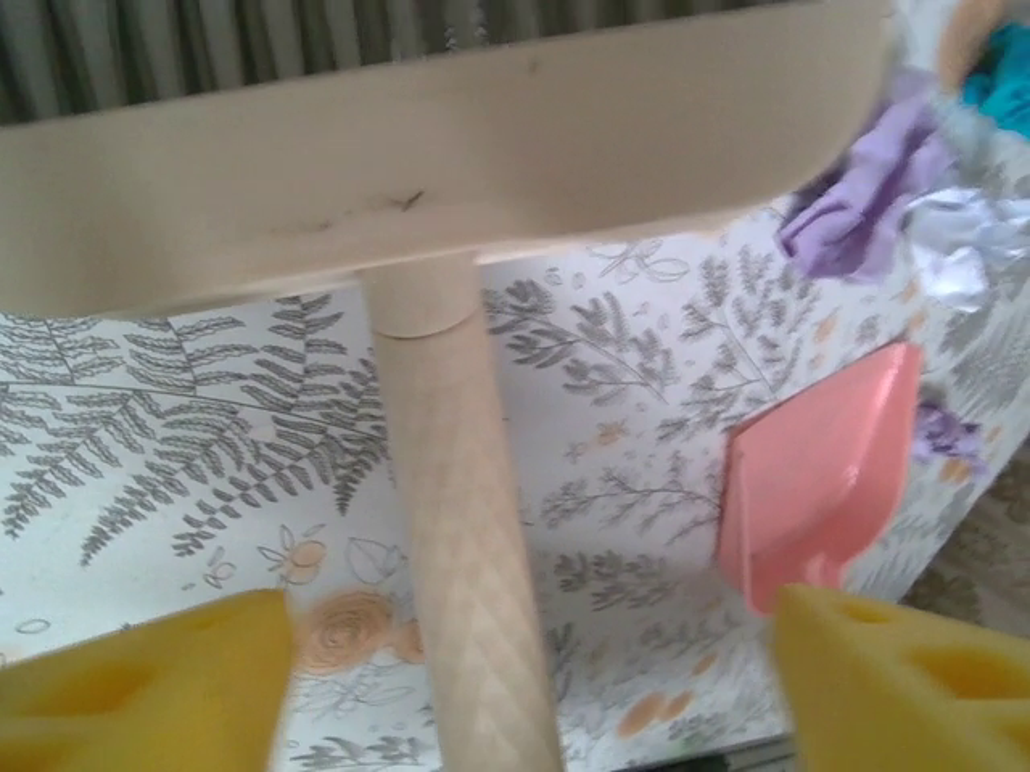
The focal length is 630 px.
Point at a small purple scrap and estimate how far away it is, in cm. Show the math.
Pixel: (842, 224)
Endpoints: (817, 277), (933, 81)
Apparent size = sqrt((933 - 817)^2 + (277 - 81)^2) = 228 px
True size: about 8.7 cm
Distance = focal length * true size / apparent size = 630 * 8.7 / 228 = 24.0 cm
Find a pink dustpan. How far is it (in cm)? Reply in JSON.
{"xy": [816, 470], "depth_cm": 36.5}
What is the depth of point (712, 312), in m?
0.25
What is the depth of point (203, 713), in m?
0.07
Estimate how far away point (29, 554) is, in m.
0.15
